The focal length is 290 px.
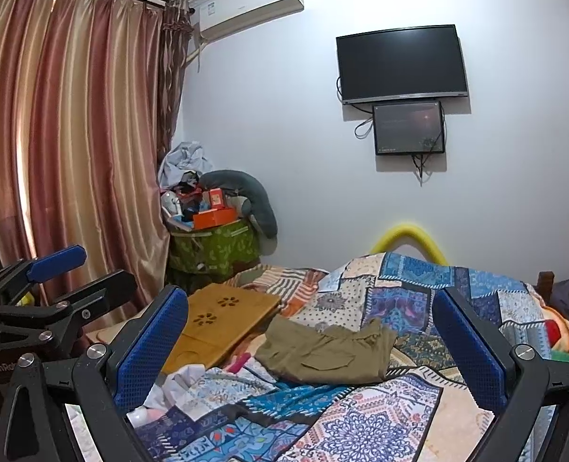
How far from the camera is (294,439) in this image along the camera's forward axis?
35.3 cm

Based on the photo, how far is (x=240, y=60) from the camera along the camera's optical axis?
186.0cm

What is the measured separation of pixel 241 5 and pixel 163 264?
1.865m

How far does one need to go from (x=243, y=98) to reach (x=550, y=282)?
2.109 meters

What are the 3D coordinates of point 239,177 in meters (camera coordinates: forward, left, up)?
(1.849, 0.296, 0.340)

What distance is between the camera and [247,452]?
0.338 metres

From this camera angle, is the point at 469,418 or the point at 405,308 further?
the point at 405,308

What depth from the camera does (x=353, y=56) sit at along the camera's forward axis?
4.727 feet

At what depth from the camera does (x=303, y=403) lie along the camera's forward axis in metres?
0.490

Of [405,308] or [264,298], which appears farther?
[264,298]

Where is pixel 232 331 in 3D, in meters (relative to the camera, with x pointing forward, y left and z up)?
(0.841, 0.159, -0.305)

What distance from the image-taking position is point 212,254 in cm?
173.5

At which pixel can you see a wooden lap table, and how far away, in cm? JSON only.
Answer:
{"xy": [218, 326], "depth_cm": 86.9}

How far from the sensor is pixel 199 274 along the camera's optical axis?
1.849 m

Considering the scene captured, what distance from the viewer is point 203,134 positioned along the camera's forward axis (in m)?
2.138

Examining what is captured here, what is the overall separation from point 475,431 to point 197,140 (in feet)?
7.722

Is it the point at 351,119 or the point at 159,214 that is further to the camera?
the point at 159,214

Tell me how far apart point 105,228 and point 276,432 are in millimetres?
1603
